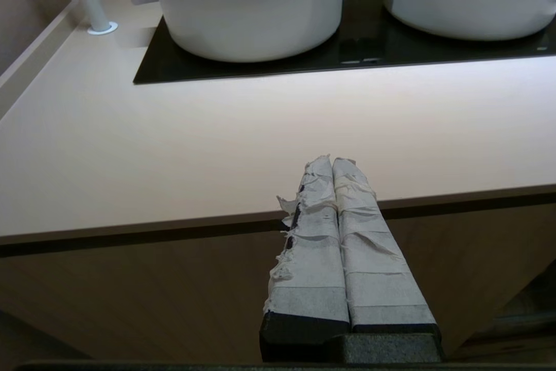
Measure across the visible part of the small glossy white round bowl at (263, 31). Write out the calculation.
True size ~ 28.1 cm
Opposite edges: (169, 31), (335, 31)
Size in pixels = 335 - 169 = 166 px
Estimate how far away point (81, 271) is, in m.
0.397
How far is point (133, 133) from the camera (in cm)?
44.7
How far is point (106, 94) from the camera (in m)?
0.511
